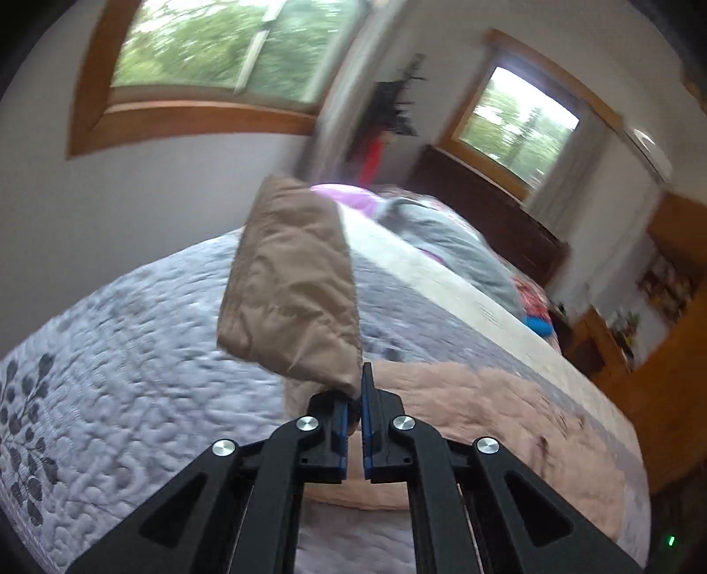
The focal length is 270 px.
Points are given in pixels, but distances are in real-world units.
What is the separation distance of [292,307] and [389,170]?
2659 mm

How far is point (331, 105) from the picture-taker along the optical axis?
53.15 inches

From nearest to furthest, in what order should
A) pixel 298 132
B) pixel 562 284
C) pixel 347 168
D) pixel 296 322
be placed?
pixel 296 322, pixel 298 132, pixel 347 168, pixel 562 284

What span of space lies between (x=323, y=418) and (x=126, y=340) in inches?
9.65

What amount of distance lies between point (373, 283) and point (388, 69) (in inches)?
76.67

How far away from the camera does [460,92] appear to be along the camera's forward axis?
185.1 centimetres

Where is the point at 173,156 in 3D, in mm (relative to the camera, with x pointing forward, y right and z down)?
(769, -693, -557)

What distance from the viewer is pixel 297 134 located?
1.37 m

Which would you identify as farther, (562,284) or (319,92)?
(562,284)

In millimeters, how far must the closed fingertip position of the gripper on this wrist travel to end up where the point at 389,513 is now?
165

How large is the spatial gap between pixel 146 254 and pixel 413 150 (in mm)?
2365

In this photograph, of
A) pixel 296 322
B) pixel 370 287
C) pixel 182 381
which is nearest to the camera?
pixel 296 322

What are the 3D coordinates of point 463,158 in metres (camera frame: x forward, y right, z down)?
(2.190, 1.066, -1.366)

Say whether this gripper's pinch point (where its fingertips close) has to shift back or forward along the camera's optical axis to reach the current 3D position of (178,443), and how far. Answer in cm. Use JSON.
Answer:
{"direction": "forward", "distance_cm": 3.3}

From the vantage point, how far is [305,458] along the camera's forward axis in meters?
0.07

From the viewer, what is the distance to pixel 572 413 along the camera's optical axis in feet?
1.35

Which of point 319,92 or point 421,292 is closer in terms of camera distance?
point 421,292

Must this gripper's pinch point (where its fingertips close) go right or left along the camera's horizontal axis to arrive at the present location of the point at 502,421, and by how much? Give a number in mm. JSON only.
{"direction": "right", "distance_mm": 195}

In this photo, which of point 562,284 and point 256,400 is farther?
point 562,284

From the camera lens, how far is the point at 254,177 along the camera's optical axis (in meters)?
1.29

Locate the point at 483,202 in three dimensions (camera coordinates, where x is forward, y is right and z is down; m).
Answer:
(2.203, 1.221, -0.915)

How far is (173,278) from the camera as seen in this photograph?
0.920ft

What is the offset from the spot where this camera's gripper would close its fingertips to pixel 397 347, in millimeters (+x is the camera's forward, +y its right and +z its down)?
(230, 61, 29)

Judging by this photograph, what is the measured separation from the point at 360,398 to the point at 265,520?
5.9cm

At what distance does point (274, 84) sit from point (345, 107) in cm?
47.7

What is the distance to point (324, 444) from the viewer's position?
72 mm

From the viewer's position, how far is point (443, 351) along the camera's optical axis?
1.299 feet
